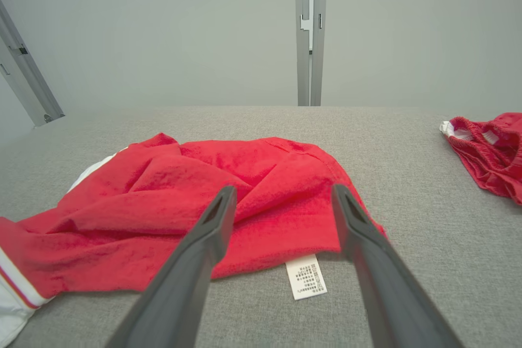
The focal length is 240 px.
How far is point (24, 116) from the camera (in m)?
0.801
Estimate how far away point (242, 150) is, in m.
0.287
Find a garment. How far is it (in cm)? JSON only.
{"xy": [518, 150], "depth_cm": 22.1}
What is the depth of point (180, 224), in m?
0.200
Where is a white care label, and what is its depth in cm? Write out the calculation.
Pixel: (306, 278)
Edge pixels: (289, 281), (320, 273)
Size in the image = √((320 - 289)² + (281 - 273)²) = 32 px
Real size ≈ 2.6 cm
Depth = focal length · real size / size in the image = 240 · 2.6 / 32 = 19.5 cm
